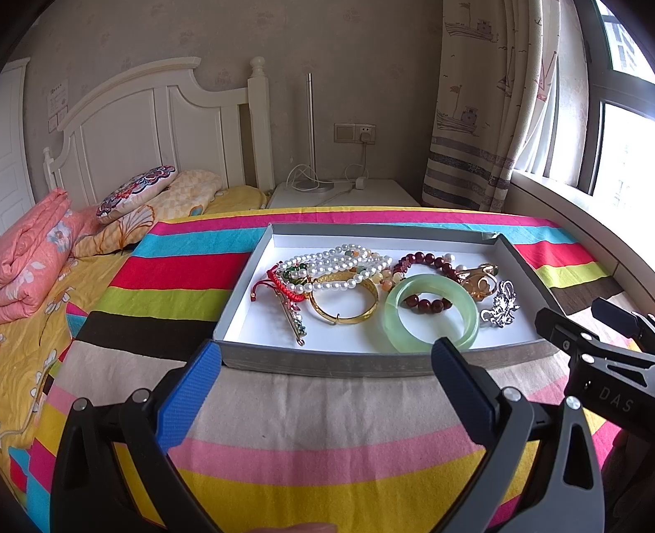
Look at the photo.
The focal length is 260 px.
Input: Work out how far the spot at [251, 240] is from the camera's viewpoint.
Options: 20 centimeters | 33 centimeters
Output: 33 centimeters
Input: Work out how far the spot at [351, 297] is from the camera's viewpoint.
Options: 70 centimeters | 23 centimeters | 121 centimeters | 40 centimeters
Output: 23 centimeters
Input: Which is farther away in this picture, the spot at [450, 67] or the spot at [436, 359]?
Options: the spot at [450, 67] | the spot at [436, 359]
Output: the spot at [450, 67]
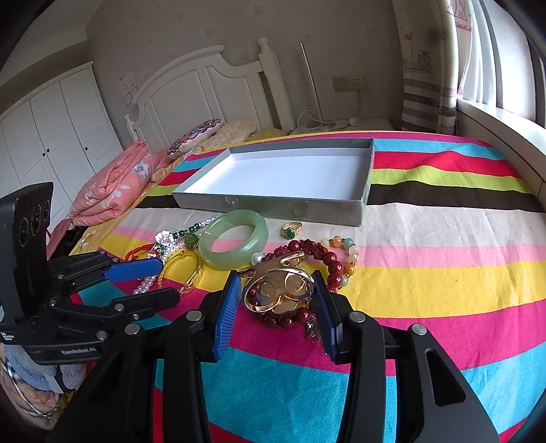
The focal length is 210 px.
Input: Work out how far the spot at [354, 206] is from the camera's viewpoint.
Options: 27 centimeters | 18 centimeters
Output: 18 centimeters
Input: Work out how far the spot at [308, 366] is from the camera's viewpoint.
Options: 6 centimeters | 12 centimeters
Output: 12 centimeters
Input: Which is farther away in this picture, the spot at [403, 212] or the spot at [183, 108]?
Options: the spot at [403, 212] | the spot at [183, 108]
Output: the spot at [183, 108]
